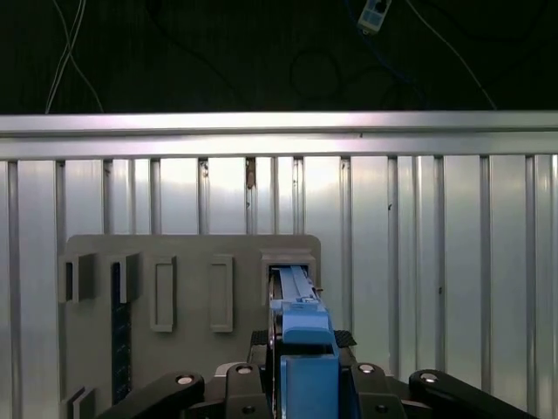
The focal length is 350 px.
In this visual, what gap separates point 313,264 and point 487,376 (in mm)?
188

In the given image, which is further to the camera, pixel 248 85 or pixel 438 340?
pixel 248 85

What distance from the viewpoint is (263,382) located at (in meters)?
0.110

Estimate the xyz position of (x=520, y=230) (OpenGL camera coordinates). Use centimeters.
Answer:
(20.9, -1.4, -29.4)

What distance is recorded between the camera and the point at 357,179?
0.960ft

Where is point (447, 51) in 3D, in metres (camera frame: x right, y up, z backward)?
(0.568, 0.536, -1.139)

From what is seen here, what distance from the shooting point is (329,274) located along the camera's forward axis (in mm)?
292

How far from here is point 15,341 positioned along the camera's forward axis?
28.9cm

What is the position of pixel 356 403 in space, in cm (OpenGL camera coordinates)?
(2.2, -5.3, -9.6)

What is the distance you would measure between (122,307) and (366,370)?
220 millimetres

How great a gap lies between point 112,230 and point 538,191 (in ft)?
1.197

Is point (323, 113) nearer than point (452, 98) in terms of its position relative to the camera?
Yes

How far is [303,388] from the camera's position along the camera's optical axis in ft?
0.379

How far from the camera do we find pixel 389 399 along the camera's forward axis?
0.305 feet

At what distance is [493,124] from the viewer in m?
0.290

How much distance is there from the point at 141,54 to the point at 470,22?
1094 millimetres

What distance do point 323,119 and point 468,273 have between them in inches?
7.13

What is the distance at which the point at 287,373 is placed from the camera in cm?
11.6

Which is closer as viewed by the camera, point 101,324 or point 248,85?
point 101,324

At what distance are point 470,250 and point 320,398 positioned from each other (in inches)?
9.30

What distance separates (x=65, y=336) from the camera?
0.287 m
